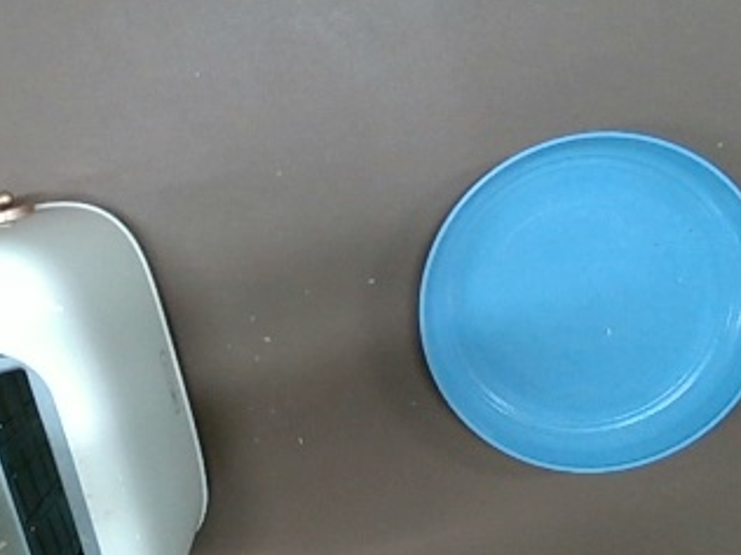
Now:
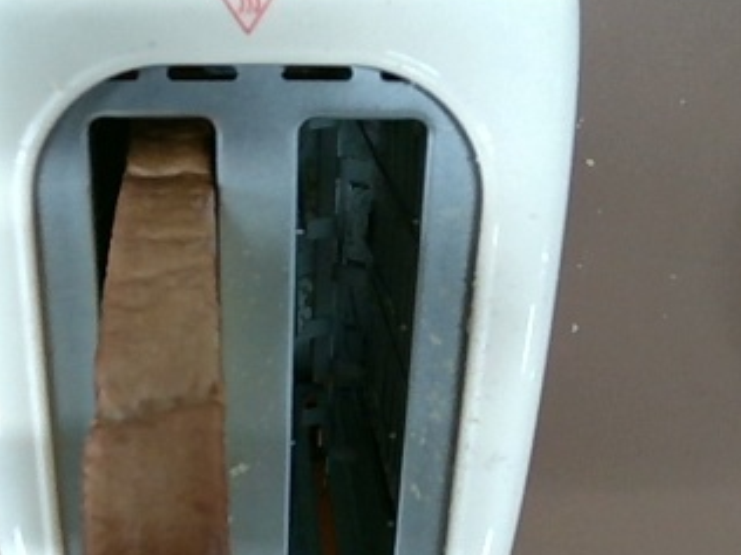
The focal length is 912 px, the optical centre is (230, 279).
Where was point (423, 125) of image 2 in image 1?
[22, 370]
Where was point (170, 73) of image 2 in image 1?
out of view
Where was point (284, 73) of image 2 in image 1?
out of view
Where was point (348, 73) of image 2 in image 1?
out of view
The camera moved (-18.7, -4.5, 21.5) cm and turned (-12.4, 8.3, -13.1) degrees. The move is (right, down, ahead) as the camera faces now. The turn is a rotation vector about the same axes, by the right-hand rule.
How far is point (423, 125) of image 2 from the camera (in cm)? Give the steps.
In image 1: (22, 370)
Lens distortion: small
With the camera's turn undone = (22, 370) rotated by (12.4, -8.3, 13.1) degrees = (-117, 105)
Disparity in x = -117 − 423 = -540 px
Pixels from centre = -117 − 230 = -347 px
Depth = (focal length × move right − pixels from centre × move ahead) ÷ disparity = (912 × (-18.7) − (-347) × 21.5) ÷ (-540) = (-17054.4 − (-7460.5)) ÷ (-540) = -9593.9 ÷ (-540) = 17.8 cm
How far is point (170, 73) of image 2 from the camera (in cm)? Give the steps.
In image 1: out of view, so can't triangulate
Estimated depth ≈ 17.4 cm
